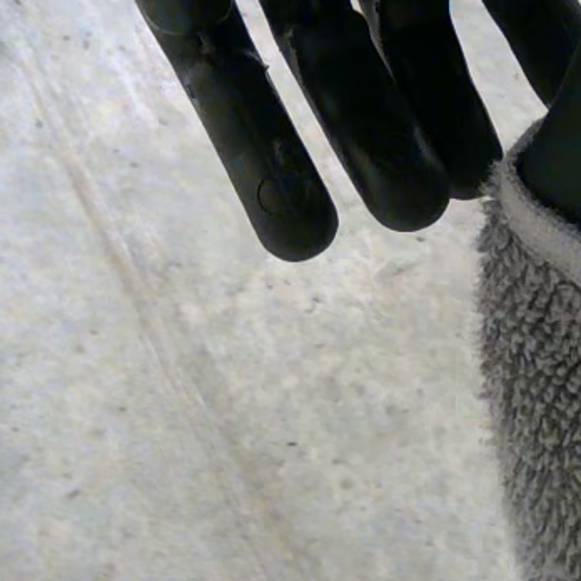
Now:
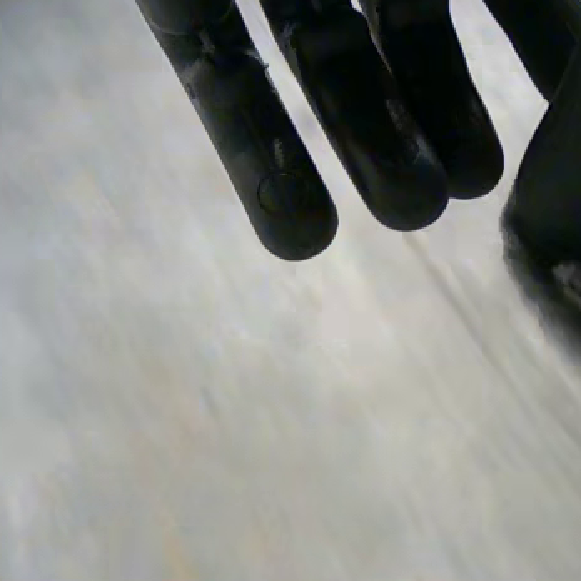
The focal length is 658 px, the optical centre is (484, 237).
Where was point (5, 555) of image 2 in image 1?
out of view
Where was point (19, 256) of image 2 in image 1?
out of view
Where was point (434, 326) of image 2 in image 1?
[96, 290]
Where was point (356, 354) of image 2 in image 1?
[6, 309]
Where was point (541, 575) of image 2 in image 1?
[155, 514]
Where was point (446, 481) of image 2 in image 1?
[80, 434]
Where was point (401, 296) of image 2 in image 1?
[66, 257]
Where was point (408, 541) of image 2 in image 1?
[30, 486]
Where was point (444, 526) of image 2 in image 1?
[71, 473]
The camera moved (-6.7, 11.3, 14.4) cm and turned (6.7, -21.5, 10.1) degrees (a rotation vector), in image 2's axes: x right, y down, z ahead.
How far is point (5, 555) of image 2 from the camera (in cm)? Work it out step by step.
Same point in image 1: out of view, so can't triangulate
Estimated depth ≈ 57.5 cm
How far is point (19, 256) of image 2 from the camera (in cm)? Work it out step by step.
Same point in image 1: out of view, so can't triangulate
Estimated depth ≈ 75.6 cm
